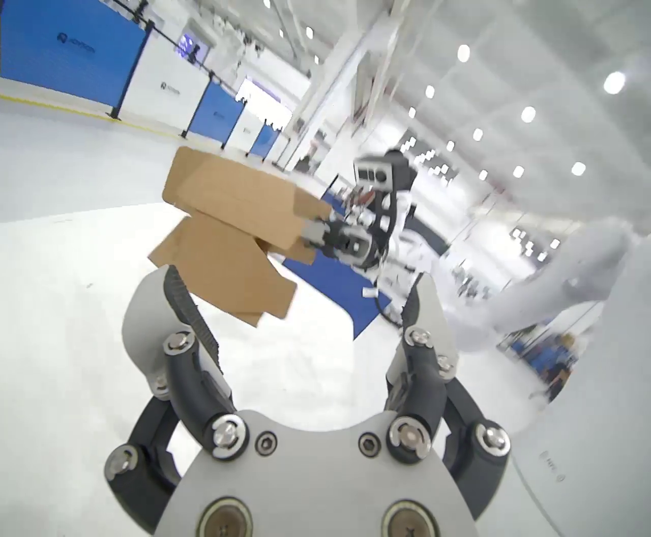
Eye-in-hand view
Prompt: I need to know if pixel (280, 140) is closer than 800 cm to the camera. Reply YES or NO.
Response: YES

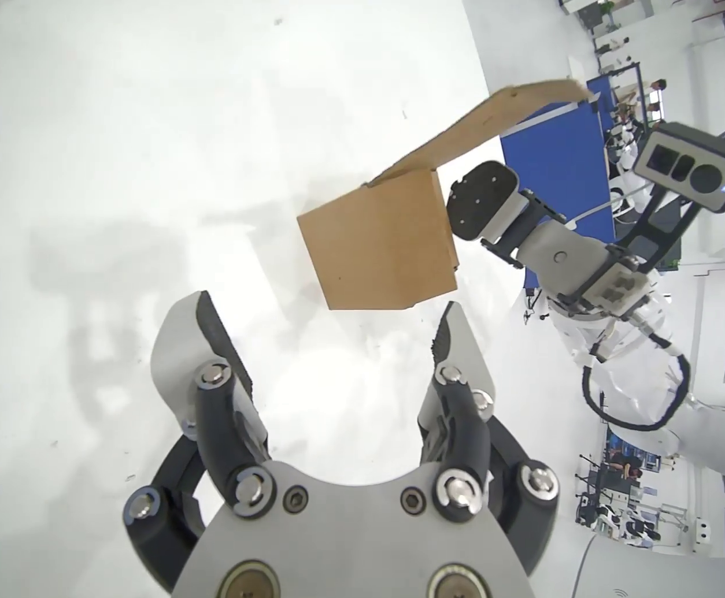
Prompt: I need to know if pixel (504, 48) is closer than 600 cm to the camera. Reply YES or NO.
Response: YES

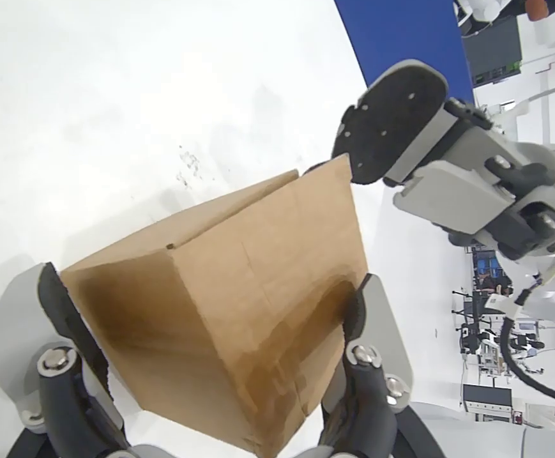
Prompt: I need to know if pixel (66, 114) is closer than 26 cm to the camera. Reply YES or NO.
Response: YES

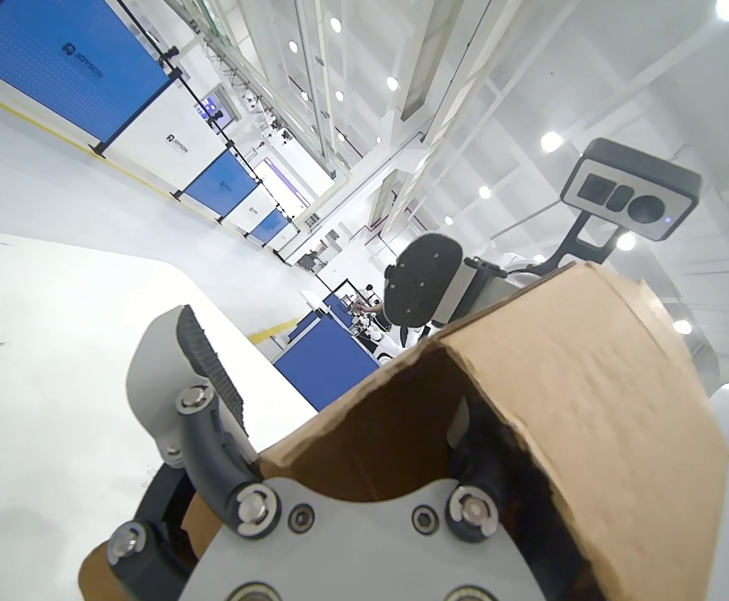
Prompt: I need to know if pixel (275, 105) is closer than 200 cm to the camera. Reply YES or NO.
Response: NO

